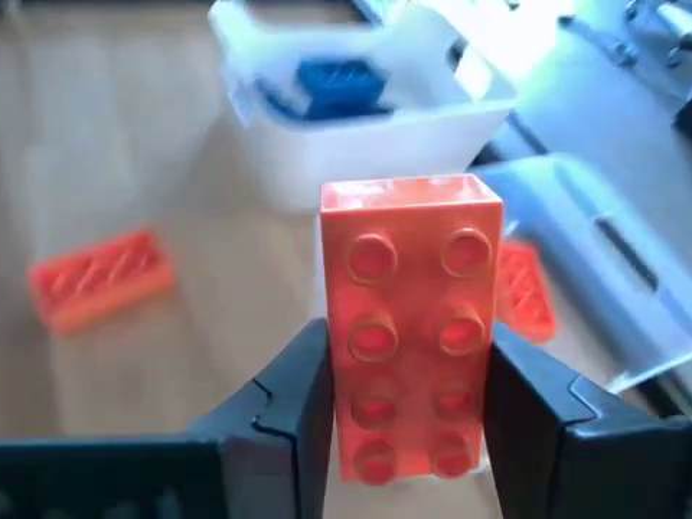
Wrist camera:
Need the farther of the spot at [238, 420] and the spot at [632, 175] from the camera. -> the spot at [632, 175]
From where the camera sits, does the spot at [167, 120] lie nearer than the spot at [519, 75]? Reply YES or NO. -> YES
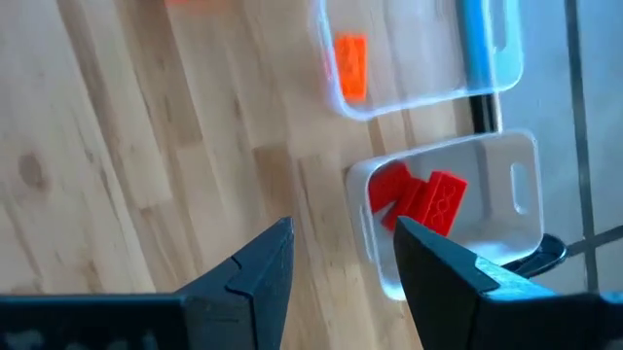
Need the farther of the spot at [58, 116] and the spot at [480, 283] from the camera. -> the spot at [58, 116]
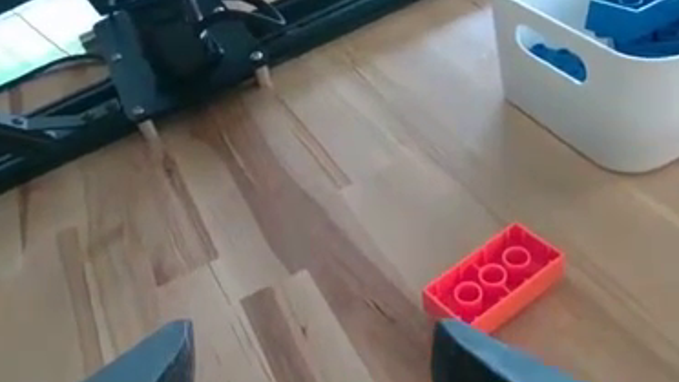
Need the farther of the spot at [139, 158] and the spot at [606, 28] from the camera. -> the spot at [139, 158]
